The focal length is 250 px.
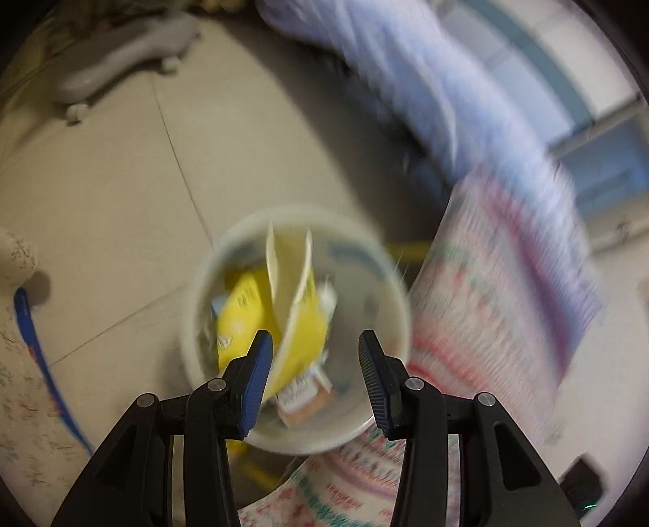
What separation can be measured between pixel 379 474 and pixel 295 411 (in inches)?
3.56

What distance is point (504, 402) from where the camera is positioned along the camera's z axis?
0.240 m

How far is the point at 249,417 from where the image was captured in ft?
0.238

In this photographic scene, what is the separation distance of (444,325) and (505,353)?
0.502ft

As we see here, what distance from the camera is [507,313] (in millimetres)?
281

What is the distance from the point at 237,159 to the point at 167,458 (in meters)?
0.575

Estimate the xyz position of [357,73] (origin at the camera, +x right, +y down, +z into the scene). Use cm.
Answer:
(10.4, -51.7, 48.5)

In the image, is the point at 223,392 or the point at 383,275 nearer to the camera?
the point at 223,392

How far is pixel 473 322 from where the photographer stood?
0.238m

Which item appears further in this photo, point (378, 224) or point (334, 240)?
point (378, 224)

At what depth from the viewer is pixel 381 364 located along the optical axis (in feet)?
0.295

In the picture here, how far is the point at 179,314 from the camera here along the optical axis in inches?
15.22

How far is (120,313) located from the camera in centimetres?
33.5

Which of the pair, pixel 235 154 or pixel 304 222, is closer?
pixel 304 222

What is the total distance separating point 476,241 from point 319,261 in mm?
222

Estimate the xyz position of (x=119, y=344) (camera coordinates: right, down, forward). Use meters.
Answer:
(-0.346, 0.125, 0.321)

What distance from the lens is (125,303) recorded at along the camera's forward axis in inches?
13.51
